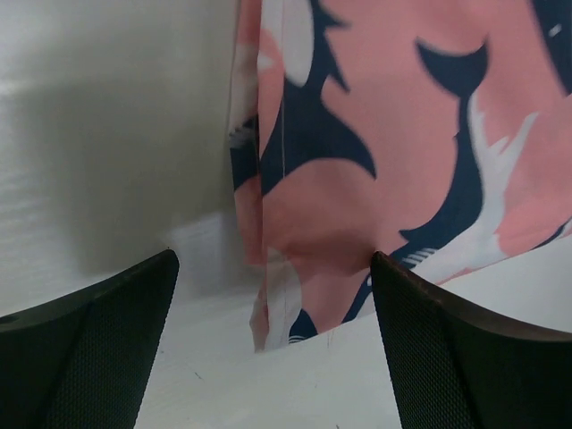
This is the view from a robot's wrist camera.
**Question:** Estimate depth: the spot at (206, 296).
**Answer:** Approx. 172 mm

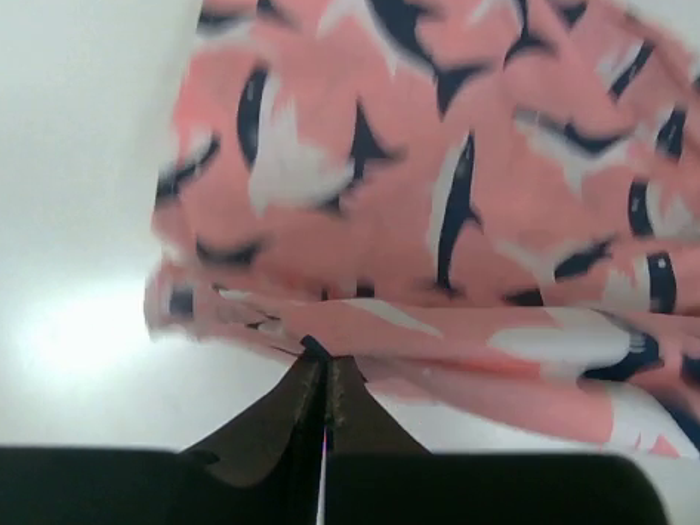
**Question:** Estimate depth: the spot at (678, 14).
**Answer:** Approx. 499 mm

